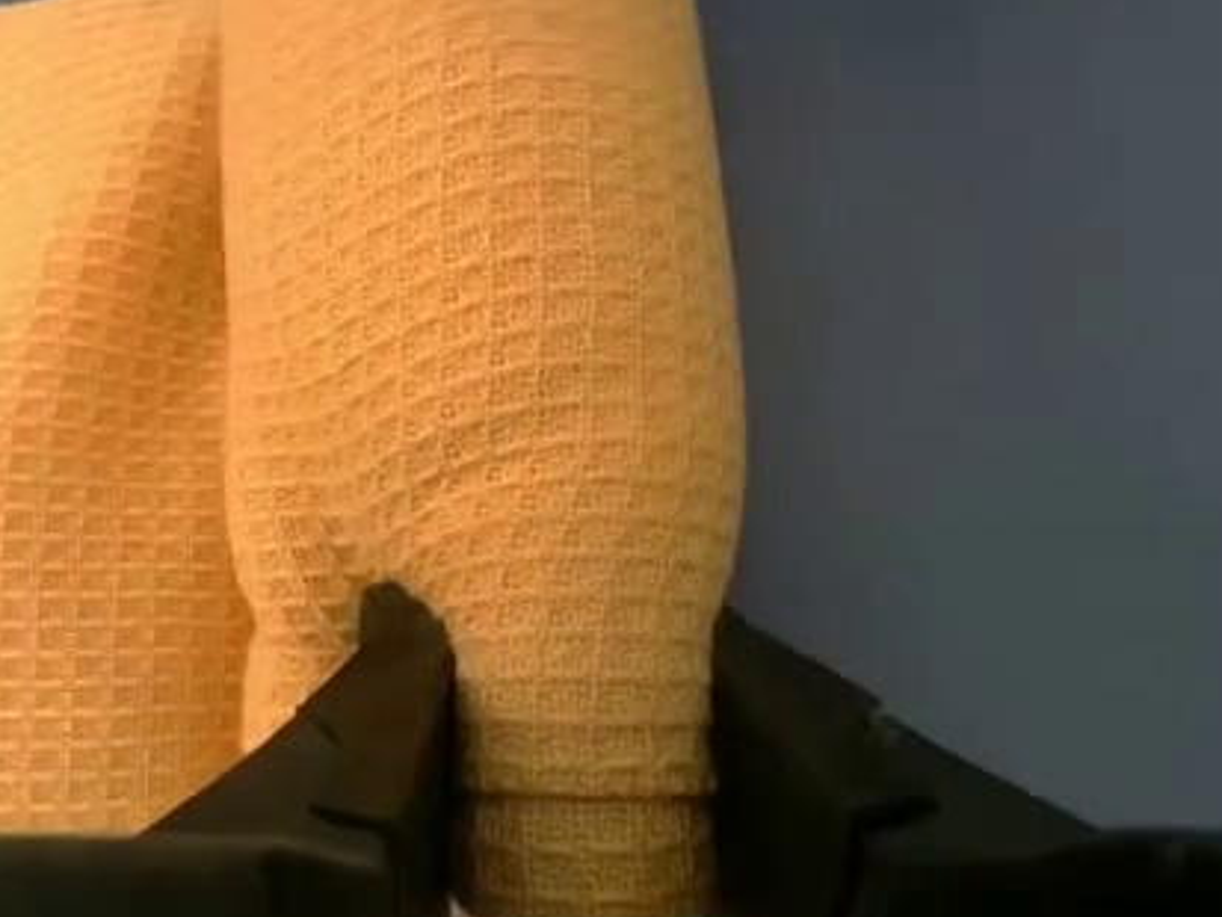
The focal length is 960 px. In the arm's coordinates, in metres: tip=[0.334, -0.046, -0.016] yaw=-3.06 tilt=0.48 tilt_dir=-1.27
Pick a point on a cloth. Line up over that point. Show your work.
Cloth: at (102, 315)
Spot straight below the gripper: (558, 656)
Gap right in the picture ≈ -0.056 m
Gap up in the picture ≈ 0.042 m
Picture right, in the arm's axes = (cos(yaw), sin(yaw)) = (cos(-3.06), sin(-3.06)) = (-0.997, -0.082)
Picture up, in the arm's axes = (-sin(yaw), cos(yaw)) = (0.082, -0.997)
Move = gap right × picture right + gap up × picture up = -0.056 × (-0.997, -0.082) + 0.042 × (0.082, -0.997) = (0.059, -0.037) m
Target = tip + move = (0.334, -0.046) + (0.059, -0.037) = (0.393, -0.083) m
Length of the move = √(0.059² + (-0.037)²) = 0.070 m
Lined up to begin with (within 0.02 m)? 0.070 ≥ 0.02, so no
